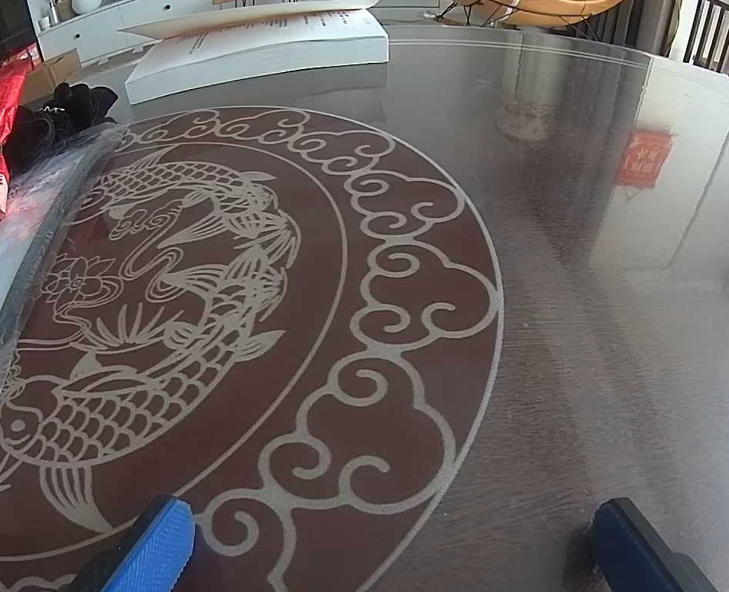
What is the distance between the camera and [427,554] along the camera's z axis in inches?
4.03

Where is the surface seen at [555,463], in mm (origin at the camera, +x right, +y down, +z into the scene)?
(53, 45, 118)

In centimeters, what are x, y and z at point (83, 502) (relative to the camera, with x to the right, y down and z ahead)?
(-8.6, 5.8, 11.3)

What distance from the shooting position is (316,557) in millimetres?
103

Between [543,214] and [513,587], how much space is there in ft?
0.506

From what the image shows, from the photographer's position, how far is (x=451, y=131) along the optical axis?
25.2 centimetres

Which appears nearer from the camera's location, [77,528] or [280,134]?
[77,528]

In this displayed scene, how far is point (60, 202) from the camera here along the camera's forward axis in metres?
0.216

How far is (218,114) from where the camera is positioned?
287 millimetres

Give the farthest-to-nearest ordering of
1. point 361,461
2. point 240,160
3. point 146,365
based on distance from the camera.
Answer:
point 240,160 > point 146,365 > point 361,461

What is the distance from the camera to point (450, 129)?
0.833 feet

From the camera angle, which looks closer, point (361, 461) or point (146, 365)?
point (361, 461)

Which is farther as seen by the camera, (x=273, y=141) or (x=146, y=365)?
(x=273, y=141)

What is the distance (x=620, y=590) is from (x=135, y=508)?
0.128 m

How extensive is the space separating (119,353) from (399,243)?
0.370ft

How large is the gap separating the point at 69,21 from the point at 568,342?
3.240 metres

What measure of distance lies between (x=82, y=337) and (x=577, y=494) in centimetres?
17.8

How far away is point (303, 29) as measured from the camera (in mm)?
350

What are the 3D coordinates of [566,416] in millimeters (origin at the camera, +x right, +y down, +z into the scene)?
(60, 34, 128)

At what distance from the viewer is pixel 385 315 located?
0.516ft

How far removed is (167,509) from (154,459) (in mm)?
33

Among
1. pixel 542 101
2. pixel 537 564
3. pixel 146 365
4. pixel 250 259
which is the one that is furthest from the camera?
pixel 542 101

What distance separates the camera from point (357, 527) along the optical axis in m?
0.108
